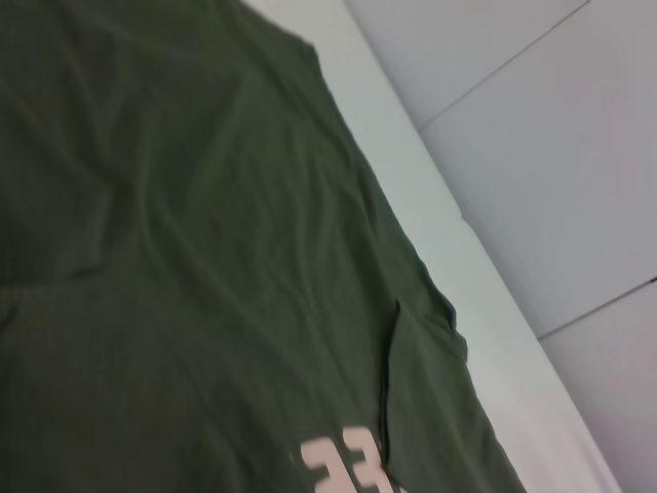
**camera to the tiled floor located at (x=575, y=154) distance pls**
Somewhere near 90.0 cm.

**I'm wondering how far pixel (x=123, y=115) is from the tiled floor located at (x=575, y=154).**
Looks like 72.6 cm.

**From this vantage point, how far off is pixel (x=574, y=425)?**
The depth is 75.8 cm.

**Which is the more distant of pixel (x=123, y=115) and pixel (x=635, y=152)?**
Pixel (x=635, y=152) sits farther back.

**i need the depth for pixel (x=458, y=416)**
48.0 cm.

